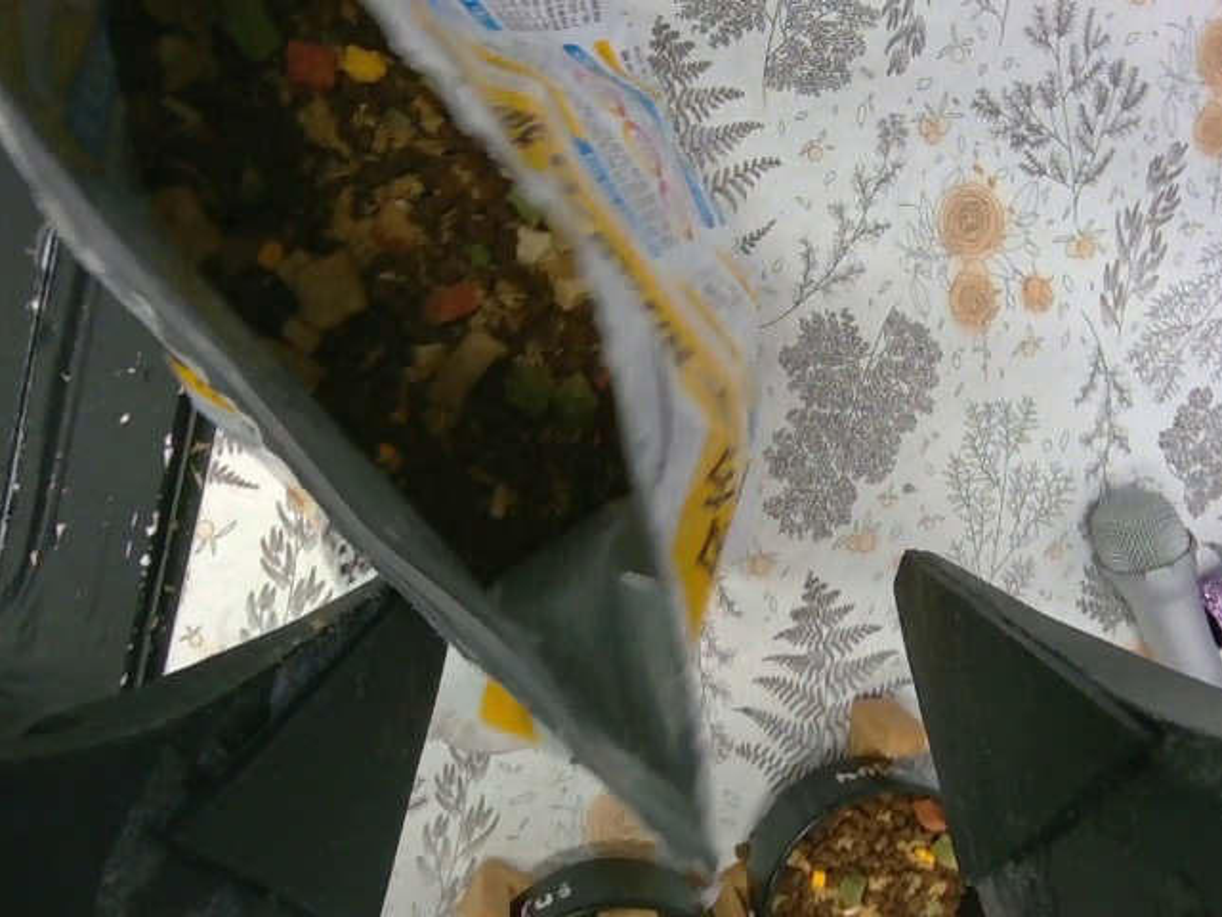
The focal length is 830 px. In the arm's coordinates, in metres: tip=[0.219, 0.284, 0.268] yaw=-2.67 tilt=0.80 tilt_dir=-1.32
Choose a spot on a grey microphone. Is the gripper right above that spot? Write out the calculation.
Grey microphone: at (1144, 543)
Where the gripper would land: (565, 452)
Error right in the picture ≈ 0.300 m
Error up in the picture ≈ -0.053 m
Picture right, in the arm's axes = (cos(yaw), sin(yaw)) = (cos(-2.67), sin(-2.67)) = (-0.891, -0.454)
Picture up, in the arm's axes = (-sin(yaw), cos(yaw)) = (0.454, -0.891)
Move = error right × picture right + error up × picture up = 0.300 × (-0.891, -0.454) + (-0.053) × (0.454, -0.891) = (-0.291, -0.089) m
Target = tip + move = (0.219, 0.284) + (-0.291, -0.089) = (-0.072, 0.195) m
Distance to move = √((-0.291)² + (-0.089)²) = 0.304 m
Lined up (within 0.02 m)? 0.304 ≥ 0.02, so no
